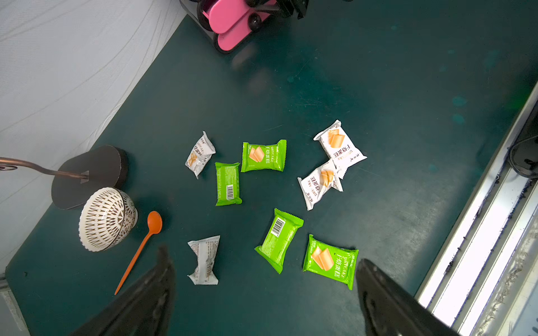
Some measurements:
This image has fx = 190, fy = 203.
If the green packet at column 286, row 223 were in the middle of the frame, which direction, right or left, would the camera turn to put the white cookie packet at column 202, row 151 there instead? left
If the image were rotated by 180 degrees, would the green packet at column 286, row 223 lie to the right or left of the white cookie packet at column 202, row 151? left
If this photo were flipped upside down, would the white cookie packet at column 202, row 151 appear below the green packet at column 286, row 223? yes
